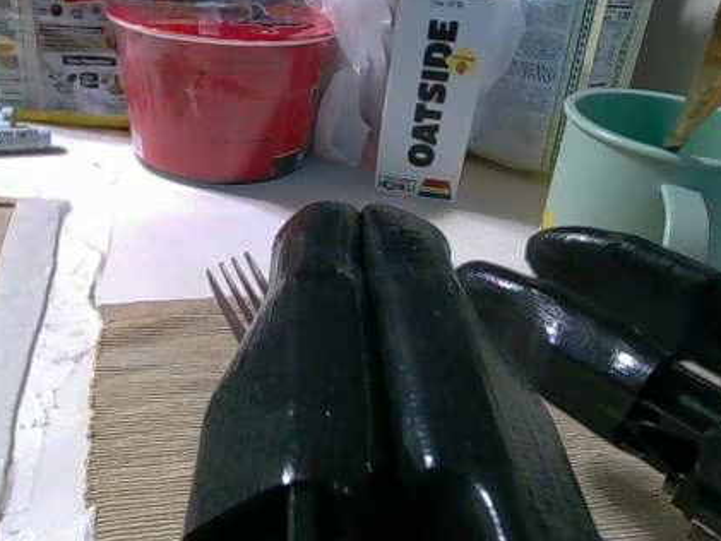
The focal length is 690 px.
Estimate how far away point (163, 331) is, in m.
0.260
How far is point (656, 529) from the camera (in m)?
0.192
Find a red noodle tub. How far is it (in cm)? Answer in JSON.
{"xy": [221, 74], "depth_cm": 35.6}
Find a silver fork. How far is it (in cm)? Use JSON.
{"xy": [242, 291], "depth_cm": 28.9}
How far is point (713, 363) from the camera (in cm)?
17.6
